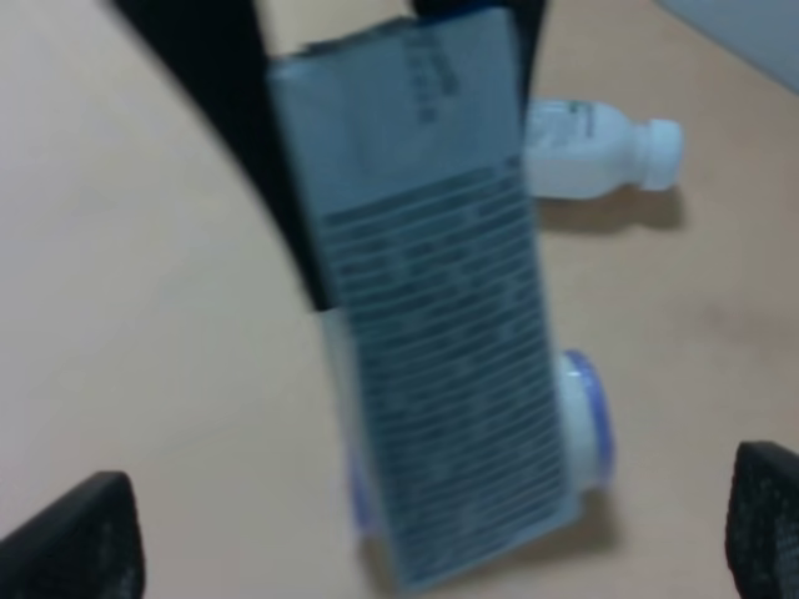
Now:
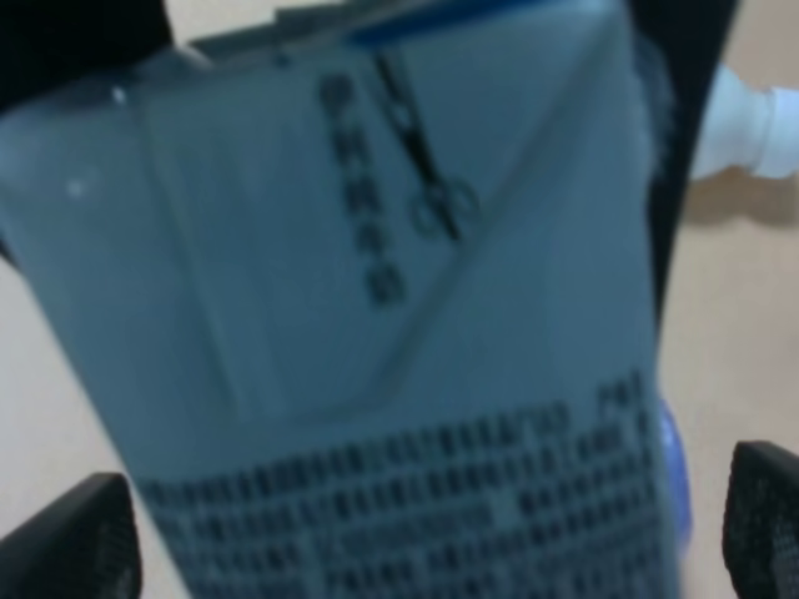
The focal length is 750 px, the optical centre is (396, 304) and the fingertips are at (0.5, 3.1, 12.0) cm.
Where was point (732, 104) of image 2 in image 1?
[618, 132]
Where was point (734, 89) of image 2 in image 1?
[619, 122]
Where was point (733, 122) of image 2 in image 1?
[621, 147]
